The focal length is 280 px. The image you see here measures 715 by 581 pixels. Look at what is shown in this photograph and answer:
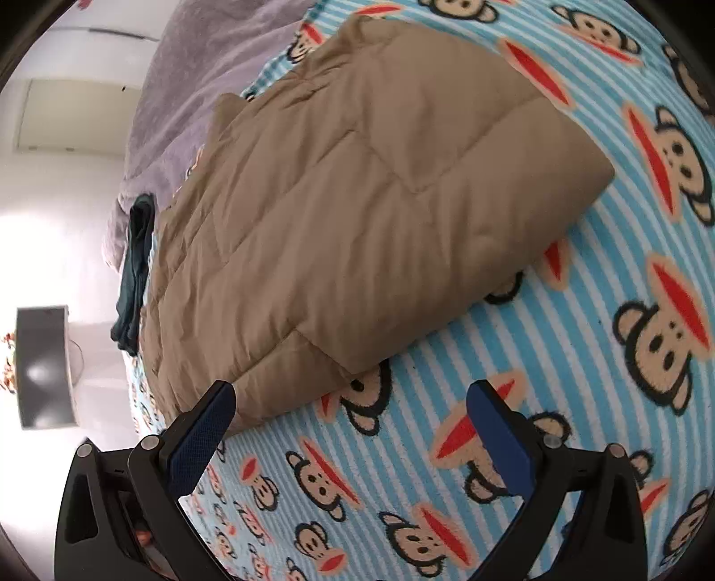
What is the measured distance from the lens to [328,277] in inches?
4.94

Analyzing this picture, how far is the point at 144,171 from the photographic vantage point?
591mm

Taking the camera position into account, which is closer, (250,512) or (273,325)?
(273,325)

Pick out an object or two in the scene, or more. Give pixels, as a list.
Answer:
- dark screen (43, 362)

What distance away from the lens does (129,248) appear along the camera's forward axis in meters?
0.60

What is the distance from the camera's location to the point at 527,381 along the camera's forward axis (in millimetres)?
120

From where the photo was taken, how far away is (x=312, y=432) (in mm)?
209

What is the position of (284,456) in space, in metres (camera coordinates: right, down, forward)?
(-0.064, 0.148, 0.233)

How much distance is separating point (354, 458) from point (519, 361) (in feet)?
0.44

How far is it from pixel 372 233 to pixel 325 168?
47 mm

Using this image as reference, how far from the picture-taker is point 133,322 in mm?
579

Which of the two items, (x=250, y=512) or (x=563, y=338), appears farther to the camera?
(x=250, y=512)

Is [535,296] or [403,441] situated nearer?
[535,296]

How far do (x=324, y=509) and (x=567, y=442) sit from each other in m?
0.21

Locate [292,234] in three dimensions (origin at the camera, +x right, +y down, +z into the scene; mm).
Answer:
(-29, -36, 136)

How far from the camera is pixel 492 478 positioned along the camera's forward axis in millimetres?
124

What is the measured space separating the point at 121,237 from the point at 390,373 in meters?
1.06

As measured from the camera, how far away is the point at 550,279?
4.54 inches
